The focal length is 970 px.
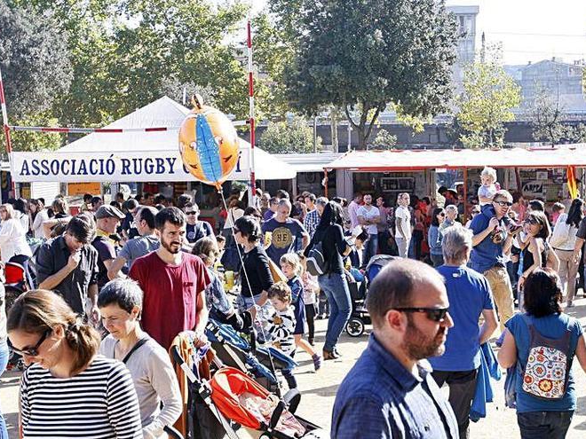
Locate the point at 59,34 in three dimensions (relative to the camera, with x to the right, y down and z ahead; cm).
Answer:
(-1021, -813, 4205)

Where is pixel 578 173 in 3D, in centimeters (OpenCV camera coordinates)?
(739, -120, 2528)

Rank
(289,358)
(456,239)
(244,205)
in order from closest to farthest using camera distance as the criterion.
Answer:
1. (456,239)
2. (289,358)
3. (244,205)

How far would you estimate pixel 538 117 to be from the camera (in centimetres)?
6578

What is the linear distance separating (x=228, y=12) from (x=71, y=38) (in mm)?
7423

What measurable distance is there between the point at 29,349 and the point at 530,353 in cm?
285

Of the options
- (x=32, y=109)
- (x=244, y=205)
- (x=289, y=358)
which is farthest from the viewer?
(x=32, y=109)

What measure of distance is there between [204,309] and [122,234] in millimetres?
8064

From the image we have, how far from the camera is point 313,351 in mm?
10058

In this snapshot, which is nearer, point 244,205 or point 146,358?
point 146,358

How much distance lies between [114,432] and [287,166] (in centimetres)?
1883

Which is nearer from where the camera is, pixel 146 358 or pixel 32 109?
pixel 146 358

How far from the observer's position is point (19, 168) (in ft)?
60.6

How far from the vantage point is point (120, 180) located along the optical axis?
1884 centimetres

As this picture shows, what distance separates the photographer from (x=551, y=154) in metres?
23.3

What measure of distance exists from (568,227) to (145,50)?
3217 cm

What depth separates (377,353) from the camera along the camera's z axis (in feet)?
9.63

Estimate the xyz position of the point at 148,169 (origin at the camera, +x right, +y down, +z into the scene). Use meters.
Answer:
(-2.83, -0.98, 18.88)

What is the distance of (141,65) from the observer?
4334 cm

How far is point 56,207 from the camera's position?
1539 centimetres

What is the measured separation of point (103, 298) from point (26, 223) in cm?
1453

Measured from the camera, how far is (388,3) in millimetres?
35936
